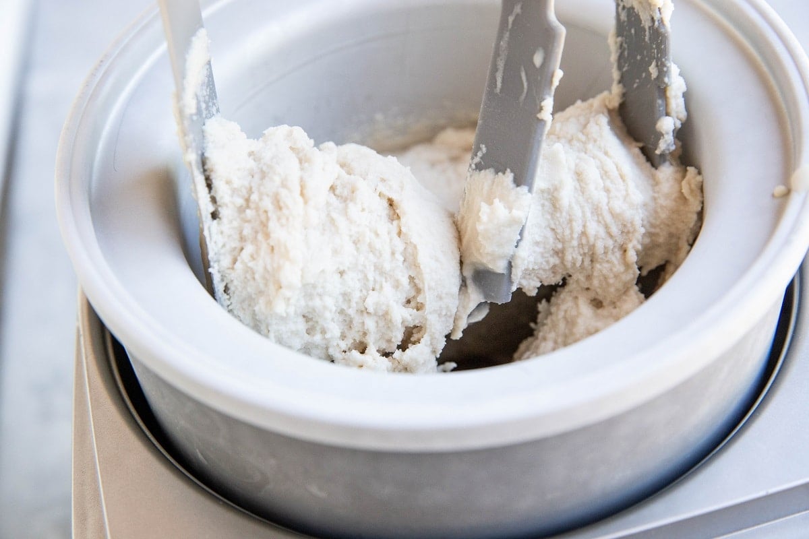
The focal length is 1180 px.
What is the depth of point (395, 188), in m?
0.285
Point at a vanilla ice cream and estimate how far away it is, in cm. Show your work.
Location: (432, 228)
Endpoints: (210, 248), (695, 219)
Apparent size = sqrt((695 - 210)^2 + (248 - 219)^2) = 486 px
Real size: about 11.5 cm
Distance = focal length * real size / apparent size = 1180 * 11.5 / 486 = 27.9 cm
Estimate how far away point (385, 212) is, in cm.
28.0
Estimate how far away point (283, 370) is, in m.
0.237
